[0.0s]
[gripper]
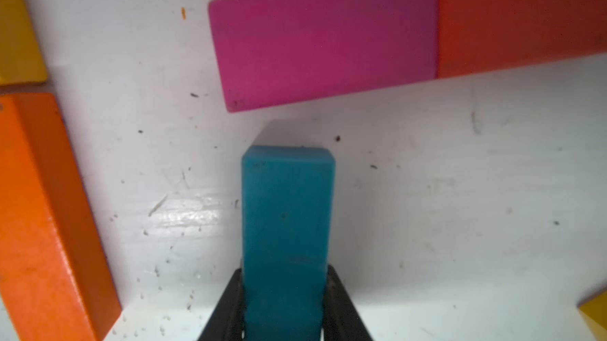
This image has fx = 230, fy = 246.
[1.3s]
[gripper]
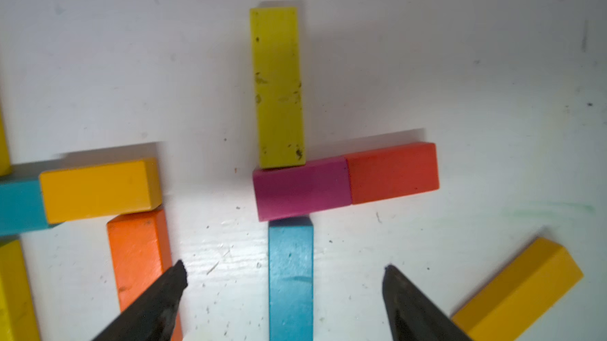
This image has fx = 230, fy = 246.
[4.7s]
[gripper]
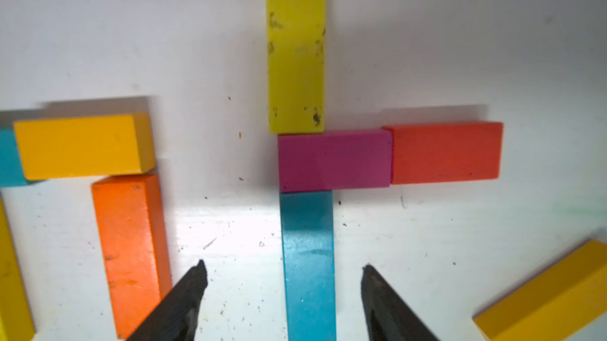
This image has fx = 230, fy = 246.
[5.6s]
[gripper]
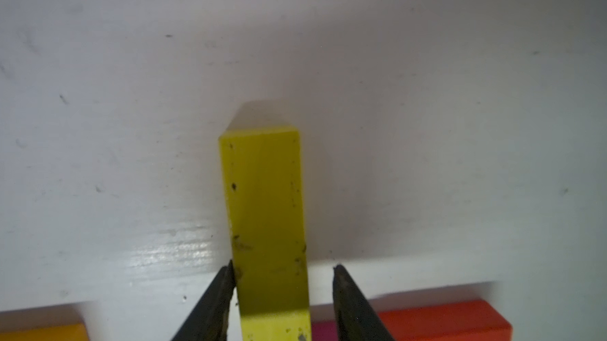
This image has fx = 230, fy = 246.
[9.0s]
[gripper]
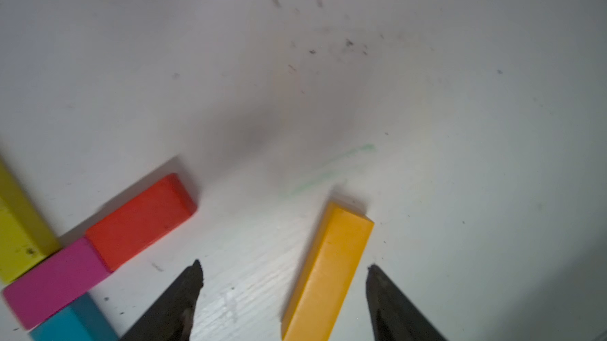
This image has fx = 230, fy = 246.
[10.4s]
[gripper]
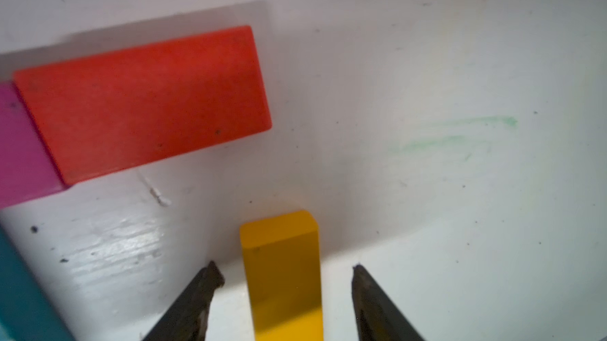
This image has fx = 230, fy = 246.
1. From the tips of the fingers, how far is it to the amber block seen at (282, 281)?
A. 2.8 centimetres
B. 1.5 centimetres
B
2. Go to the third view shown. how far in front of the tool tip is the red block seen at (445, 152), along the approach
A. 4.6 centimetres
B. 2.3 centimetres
A
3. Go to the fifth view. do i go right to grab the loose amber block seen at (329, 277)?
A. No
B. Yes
B
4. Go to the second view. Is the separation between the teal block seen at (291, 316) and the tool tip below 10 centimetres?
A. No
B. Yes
B
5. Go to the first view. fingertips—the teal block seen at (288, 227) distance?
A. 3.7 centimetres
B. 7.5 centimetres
A
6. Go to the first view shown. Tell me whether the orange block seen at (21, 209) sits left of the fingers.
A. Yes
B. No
A
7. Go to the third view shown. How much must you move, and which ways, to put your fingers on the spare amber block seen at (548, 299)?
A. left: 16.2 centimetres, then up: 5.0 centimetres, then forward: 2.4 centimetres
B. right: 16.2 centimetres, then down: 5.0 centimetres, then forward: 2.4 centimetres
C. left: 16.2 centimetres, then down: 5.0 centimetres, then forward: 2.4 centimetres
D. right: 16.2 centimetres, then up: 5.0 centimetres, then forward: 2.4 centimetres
B
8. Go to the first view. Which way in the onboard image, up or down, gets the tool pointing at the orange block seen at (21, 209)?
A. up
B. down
A
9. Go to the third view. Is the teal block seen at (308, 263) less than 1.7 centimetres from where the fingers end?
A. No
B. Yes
A
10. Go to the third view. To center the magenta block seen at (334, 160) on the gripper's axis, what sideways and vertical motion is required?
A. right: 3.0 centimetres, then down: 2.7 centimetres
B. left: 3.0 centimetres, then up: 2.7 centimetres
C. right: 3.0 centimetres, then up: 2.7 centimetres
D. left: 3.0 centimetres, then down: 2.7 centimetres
C
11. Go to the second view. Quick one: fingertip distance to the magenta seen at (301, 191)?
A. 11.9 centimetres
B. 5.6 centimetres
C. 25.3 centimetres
B
